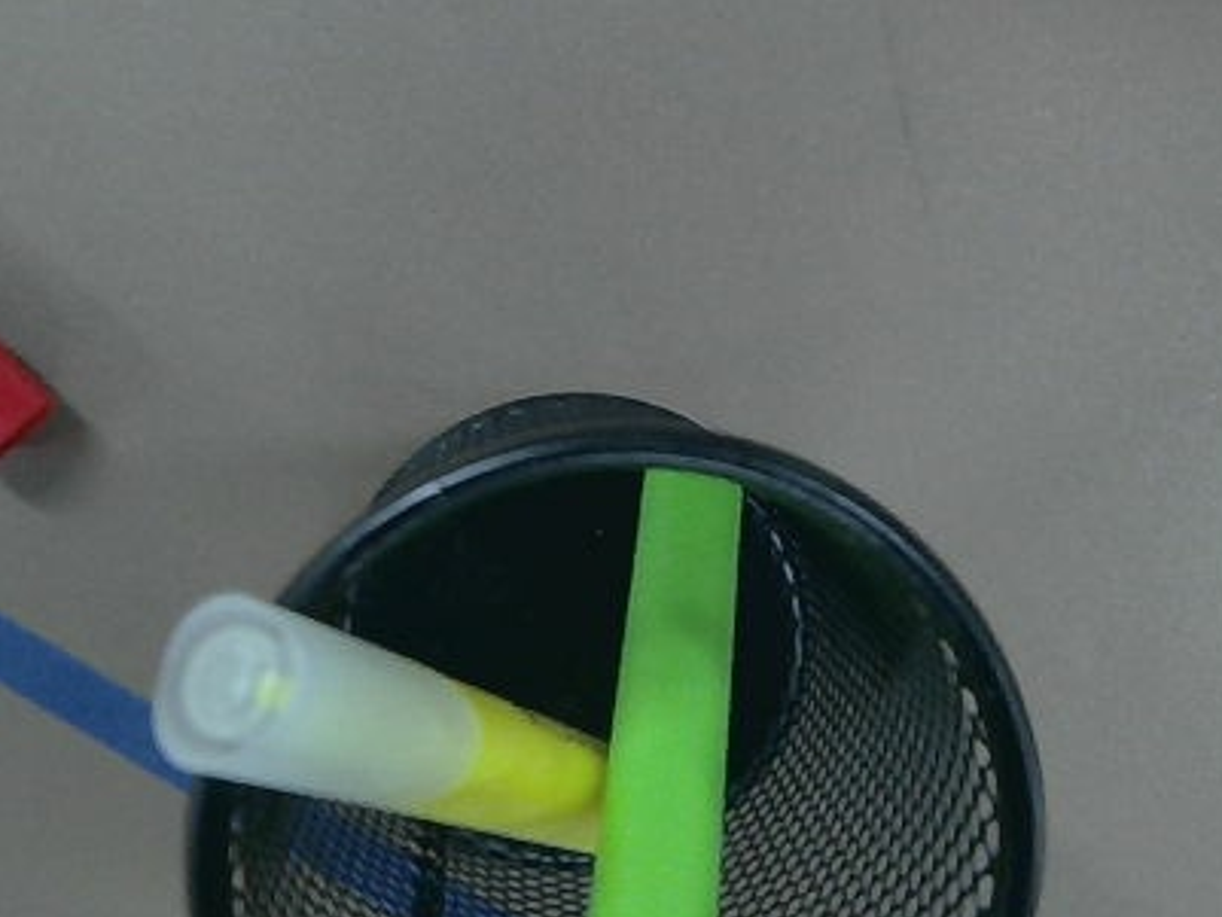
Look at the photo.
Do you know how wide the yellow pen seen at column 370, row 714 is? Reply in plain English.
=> The real-world width of the yellow pen seen at column 370, row 714 is close to 1.5 centimeters.
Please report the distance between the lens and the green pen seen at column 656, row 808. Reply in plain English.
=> The scene depth at the green pen seen at column 656, row 808 is 16.0 centimeters.
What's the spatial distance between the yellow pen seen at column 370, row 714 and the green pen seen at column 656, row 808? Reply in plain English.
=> Straight-line distance, the yellow pen seen at column 370, row 714 to the green pen seen at column 656, row 808: 4.1 centimeters.
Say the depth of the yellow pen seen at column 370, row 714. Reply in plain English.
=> The yellow pen seen at column 370, row 714 is at a depth of 13.6 centimeters.
